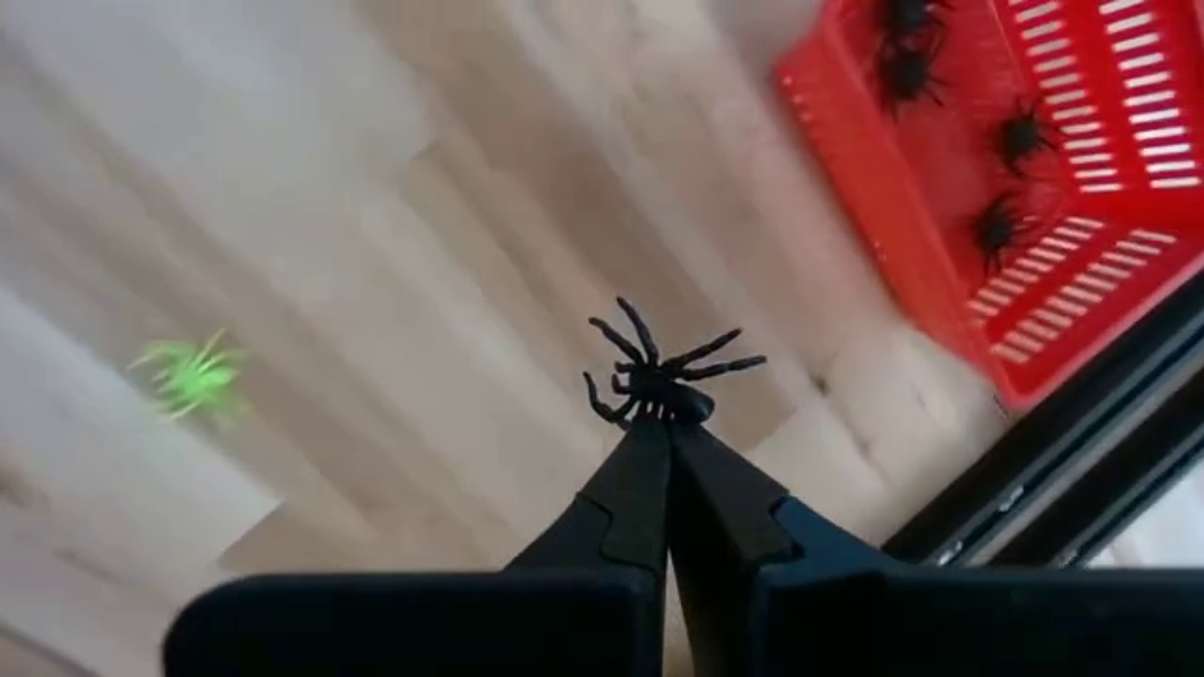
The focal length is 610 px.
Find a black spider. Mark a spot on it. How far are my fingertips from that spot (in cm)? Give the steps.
Where the fingertips would meet: pixel (670, 444), depth ≈ 10.9 cm
Black spider: pixel (1022, 130), depth ≈ 24.4 cm
Forward = object depth - fingertip depth = 24.4 - 10.9 = 13.5 cm
Right of the fingertips ≈ 15.5 cm
Down from the fingertips ≈ -10.3 cm
Distance = √(forward² + right² + down²) = √(13.5² + 15.5² + (-10.3)²) = 23.0 cm
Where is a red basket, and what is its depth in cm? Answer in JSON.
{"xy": [1097, 57], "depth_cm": 21.7}
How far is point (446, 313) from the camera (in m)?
0.212
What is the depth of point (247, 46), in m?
0.179
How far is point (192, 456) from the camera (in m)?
0.203
